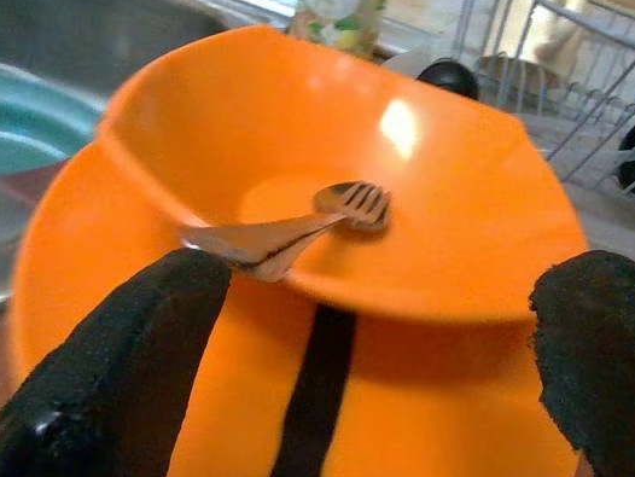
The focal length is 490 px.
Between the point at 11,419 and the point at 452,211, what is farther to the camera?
the point at 452,211

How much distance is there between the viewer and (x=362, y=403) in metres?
0.17

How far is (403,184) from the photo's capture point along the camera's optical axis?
0.27 meters

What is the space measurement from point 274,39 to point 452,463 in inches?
8.59

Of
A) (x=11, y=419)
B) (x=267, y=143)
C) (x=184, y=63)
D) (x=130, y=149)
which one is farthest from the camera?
(x=267, y=143)

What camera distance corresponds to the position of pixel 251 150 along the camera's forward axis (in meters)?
0.25

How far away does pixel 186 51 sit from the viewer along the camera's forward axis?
222mm

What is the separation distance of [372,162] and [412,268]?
7.4cm

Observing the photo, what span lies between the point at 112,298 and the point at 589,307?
7.5cm

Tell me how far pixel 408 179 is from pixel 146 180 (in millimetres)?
162

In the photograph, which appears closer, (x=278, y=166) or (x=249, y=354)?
(x=249, y=354)

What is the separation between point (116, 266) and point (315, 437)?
0.10 meters

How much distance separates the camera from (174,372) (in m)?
0.08

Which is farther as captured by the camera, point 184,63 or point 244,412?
point 184,63

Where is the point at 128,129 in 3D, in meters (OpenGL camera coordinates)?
(-0.062, 0.036, -0.163)

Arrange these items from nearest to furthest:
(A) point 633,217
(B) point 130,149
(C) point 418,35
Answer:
(B) point 130,149 → (A) point 633,217 → (C) point 418,35

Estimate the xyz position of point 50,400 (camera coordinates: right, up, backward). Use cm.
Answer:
(-3.1, -1.9, -5.8)

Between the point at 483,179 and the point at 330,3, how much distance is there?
0.26 meters

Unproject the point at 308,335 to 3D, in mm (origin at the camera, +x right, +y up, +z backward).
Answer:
(-3, -37, -190)

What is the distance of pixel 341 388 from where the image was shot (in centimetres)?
17.5

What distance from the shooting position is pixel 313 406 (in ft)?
0.55

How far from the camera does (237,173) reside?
0.24 m

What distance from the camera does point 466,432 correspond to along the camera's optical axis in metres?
0.17
